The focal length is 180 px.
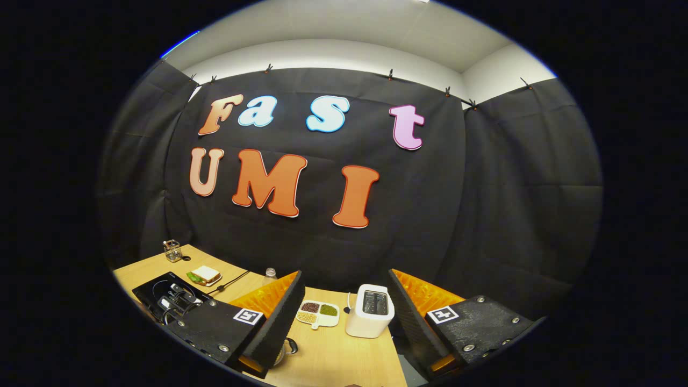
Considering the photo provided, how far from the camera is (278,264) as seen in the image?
828mm

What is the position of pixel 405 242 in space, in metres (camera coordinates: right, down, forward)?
(0.296, 0.252, 0.789)

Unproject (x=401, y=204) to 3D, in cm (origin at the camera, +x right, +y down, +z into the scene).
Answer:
(27.3, 3.8, 79.9)

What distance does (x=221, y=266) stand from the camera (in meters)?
0.699

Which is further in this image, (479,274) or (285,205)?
(285,205)

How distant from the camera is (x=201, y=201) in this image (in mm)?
810

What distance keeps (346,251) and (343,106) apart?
33.78 inches

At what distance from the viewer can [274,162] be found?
2.689 feet

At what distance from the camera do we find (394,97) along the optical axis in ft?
2.667

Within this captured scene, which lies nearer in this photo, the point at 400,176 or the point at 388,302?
the point at 388,302

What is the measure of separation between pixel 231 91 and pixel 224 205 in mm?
1022

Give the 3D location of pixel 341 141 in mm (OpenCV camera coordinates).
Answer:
(-20, -314, 813)

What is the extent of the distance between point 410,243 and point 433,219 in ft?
0.585

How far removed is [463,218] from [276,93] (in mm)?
1380

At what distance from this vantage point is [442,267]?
74.4 cm

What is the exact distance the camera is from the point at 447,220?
0.767 meters

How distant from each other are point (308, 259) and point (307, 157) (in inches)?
23.05

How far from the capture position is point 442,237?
30.07 inches

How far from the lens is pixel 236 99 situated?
34.46 inches

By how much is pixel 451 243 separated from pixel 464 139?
67.7cm
